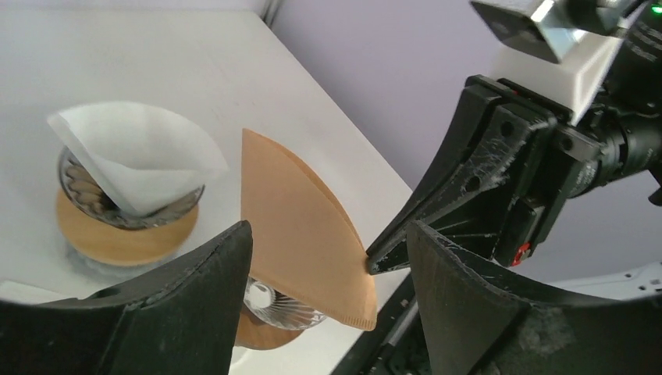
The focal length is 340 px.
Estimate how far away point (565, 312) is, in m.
0.048
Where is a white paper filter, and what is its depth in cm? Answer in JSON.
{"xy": [150, 156], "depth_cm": 31.1}
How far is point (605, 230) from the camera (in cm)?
61.9
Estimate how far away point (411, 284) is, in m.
0.608
